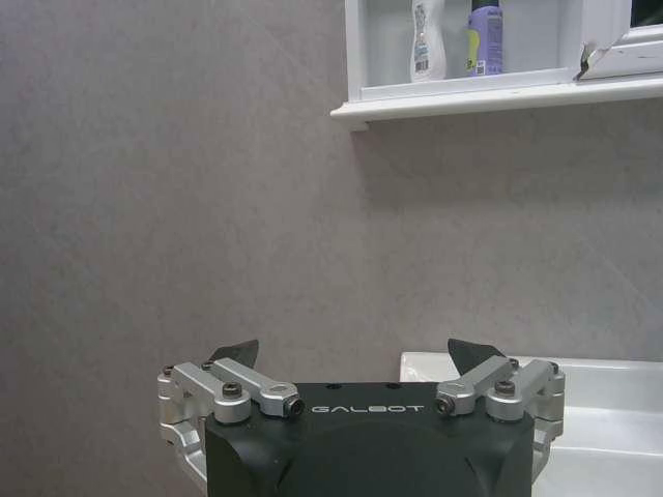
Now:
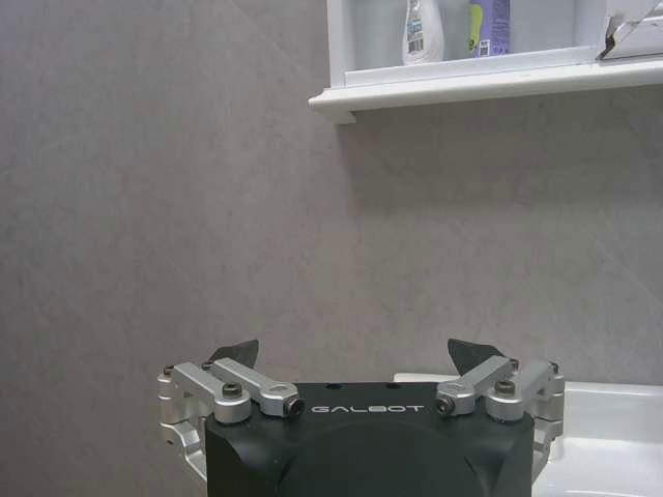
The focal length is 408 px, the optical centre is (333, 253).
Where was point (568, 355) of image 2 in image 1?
[555, 334]
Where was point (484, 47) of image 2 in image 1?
[480, 66]
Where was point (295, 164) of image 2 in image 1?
[314, 166]
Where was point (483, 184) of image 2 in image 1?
[480, 185]
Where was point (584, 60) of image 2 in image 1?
[564, 80]
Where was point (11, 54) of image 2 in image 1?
[59, 68]
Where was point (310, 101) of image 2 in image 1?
[331, 113]
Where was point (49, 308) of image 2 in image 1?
[87, 296]
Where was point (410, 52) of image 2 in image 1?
[417, 71]
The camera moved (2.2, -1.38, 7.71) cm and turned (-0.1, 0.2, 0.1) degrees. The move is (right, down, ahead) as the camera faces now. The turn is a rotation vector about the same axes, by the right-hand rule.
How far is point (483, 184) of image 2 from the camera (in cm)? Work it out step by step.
Same point in image 1: (480, 185)
Lens distortion: small
With the camera's turn undone = (480, 185) rotated by (0.1, -0.2, -0.1) degrees = (478, 184)
Disparity in x = 478 − 483 = -5 px, too small to triangulate
Depth by eye ≈ 54.1 cm
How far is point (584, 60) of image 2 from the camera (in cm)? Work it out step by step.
Same point in image 1: (564, 80)
Lens distortion: small
With the camera's turn undone = (564, 80) rotated by (0.1, -0.2, -0.1) degrees = (562, 79)
Disparity in x = 562 − 584 = -22 px
Pixels from centre = 562 − 333 = 229 px
Depth = (focal length × move right − pixels from centre × move ahead) / disparity = (408 × 2.2 − 229 × 7.71) / (-22) = (897.6 − 1765.59) / (-22) = -867.99 / (-22) = 39.5 cm
